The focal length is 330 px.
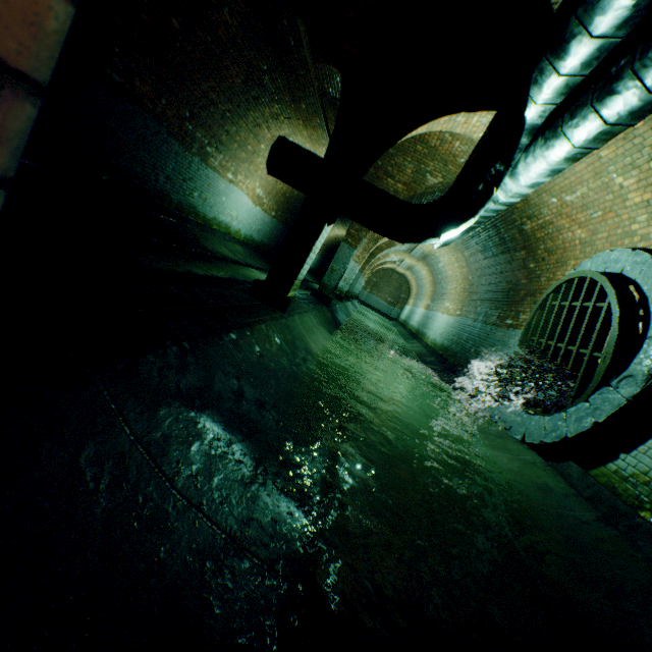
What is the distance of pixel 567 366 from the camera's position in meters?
5.04

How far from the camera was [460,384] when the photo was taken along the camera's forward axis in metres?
8.73

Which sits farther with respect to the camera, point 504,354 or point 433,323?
point 433,323

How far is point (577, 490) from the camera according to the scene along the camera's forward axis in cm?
402

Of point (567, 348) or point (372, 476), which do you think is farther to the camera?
point (567, 348)

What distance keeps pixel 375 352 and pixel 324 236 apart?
500 centimetres

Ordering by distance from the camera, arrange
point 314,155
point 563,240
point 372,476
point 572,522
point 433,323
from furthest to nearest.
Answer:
point 433,323 → point 563,240 → point 314,155 → point 572,522 → point 372,476

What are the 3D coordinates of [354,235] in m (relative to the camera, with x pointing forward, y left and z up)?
(9.48, -0.81, 2.62)

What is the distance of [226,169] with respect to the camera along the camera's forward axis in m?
10.5

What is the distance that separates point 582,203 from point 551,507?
513 cm

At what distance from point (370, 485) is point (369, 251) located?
12.6 m

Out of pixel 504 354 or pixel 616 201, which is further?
pixel 504 354

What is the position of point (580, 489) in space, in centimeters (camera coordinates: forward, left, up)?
(402, -313, -201)

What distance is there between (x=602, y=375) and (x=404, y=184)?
6.27 m

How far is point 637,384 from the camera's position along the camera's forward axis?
383 cm

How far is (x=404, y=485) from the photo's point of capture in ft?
9.55

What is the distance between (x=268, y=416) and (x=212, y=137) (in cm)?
932

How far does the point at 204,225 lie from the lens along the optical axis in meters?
10.9

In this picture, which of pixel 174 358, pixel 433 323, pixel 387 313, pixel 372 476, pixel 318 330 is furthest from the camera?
pixel 387 313

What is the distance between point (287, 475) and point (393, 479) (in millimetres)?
1356

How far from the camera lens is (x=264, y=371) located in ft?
9.50

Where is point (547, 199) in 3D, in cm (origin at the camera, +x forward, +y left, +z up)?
(654, -444, 254)

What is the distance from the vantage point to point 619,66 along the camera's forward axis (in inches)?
112
